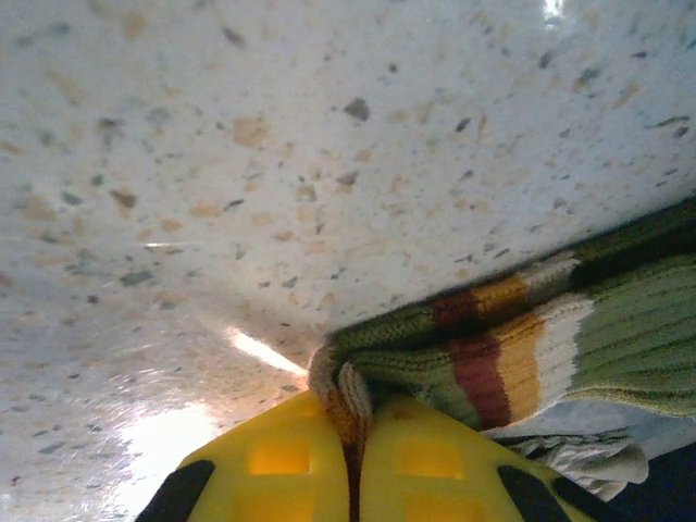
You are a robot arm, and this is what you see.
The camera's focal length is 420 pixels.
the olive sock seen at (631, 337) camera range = 9.6 centimeters
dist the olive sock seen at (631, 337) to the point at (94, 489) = 13.4 centimeters
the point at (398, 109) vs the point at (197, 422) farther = The point at (197, 422)
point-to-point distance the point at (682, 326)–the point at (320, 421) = 8.4 centimeters
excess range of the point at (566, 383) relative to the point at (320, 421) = 3.1 centimeters
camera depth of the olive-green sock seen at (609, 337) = 9.5 centimeters
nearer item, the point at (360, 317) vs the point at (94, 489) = The point at (360, 317)
